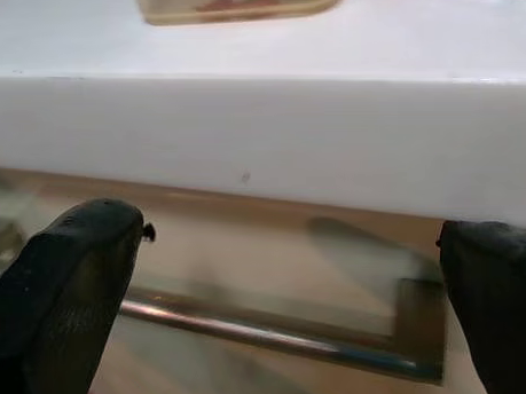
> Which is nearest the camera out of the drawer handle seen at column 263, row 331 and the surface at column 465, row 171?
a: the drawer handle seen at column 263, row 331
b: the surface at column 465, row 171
b
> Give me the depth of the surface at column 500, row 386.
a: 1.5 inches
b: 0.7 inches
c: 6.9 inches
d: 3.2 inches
d
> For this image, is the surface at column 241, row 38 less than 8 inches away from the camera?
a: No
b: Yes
b
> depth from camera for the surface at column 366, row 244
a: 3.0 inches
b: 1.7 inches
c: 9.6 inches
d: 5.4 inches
d
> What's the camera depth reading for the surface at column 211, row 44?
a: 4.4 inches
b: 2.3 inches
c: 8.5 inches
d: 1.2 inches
a
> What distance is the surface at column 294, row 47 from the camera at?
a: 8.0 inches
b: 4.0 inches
b
